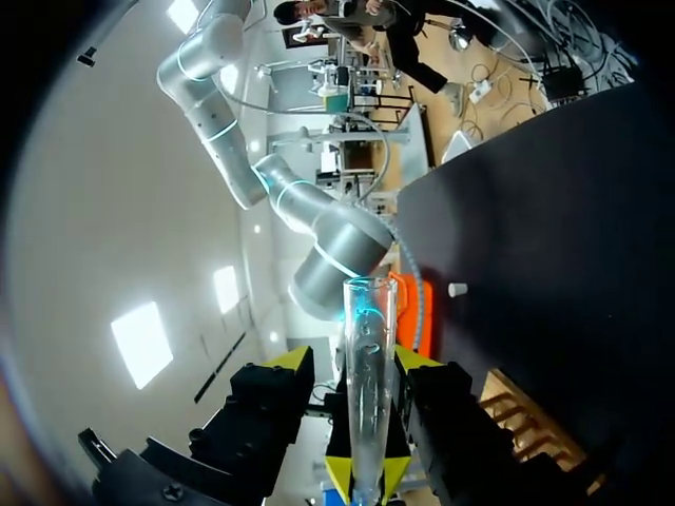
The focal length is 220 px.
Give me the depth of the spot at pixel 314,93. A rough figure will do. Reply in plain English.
The distance between the lens and the spot at pixel 314,93 is 4.5 metres.

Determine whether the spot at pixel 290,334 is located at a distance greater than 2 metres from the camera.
yes

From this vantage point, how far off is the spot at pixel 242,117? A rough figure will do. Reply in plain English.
The depth of the spot at pixel 242,117 is 3.2 metres.

